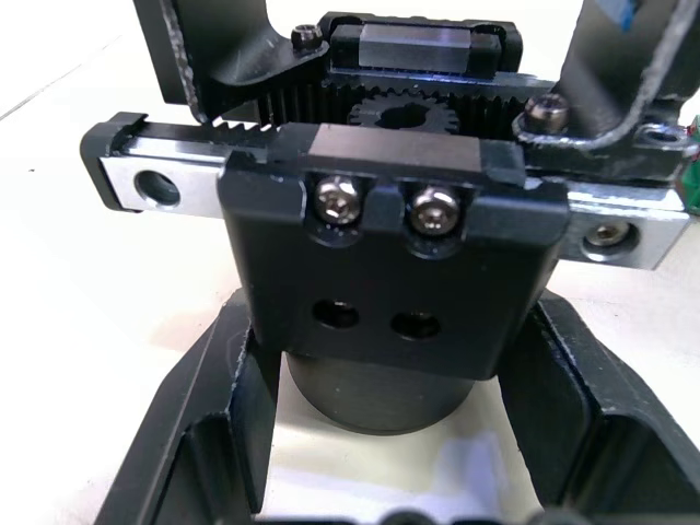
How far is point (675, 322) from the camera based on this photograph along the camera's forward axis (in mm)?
109

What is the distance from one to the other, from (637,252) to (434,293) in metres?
0.027

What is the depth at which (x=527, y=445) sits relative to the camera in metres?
0.071

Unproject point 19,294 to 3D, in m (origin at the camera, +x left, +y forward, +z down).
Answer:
(0.090, 0.115, 0.009)

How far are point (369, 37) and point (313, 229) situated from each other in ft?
0.118

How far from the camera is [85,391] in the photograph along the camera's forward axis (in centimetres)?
9.6

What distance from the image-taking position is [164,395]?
2.40 inches

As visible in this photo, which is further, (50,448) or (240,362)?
(50,448)

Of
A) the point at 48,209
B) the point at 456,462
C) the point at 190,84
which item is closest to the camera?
the point at 190,84

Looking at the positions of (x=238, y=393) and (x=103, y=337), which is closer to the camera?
(x=238, y=393)

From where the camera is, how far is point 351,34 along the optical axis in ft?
0.224

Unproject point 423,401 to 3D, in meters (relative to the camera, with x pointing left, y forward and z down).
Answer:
(-0.013, 0.077, 0.025)

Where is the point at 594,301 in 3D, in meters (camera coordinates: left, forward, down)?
(-0.066, 0.115, 0.011)

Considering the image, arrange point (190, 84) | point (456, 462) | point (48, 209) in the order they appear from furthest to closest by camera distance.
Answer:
point (48, 209), point (456, 462), point (190, 84)

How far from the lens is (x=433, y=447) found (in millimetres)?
89

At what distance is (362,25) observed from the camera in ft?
0.232

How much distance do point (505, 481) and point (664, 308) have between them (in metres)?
0.067

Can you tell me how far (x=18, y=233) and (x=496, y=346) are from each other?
14.5 centimetres

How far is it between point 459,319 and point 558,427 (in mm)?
25

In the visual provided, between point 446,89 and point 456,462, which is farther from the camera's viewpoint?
point 456,462

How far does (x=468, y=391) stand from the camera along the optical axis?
0.286ft

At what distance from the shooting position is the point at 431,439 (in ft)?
0.296

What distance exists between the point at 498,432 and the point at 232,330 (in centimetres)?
6.0
